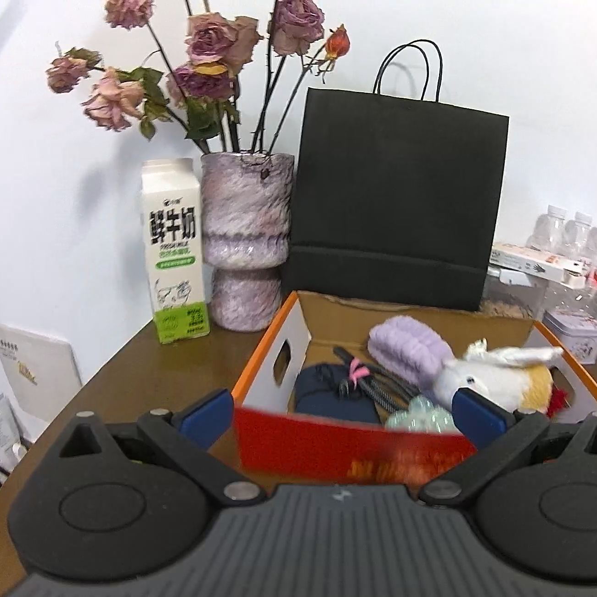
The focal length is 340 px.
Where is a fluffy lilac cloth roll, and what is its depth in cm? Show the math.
Pixel: (402, 345)
Edge pixels: (391, 370), (426, 325)
Size in the image = sqrt((426 - 391)**2 + (370 - 325)**2) = 57 px
Actual size ~ 6.6 cm
Depth = focal length * actual size / size in the image = 340 * 6.6 / 57 = 39.4 cm
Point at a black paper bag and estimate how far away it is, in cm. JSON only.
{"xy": [394, 199], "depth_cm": 39.4}
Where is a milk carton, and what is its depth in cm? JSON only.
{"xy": [172, 218], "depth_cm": 36.4}
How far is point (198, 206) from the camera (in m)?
0.378
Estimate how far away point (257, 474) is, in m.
0.245
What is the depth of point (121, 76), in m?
0.244
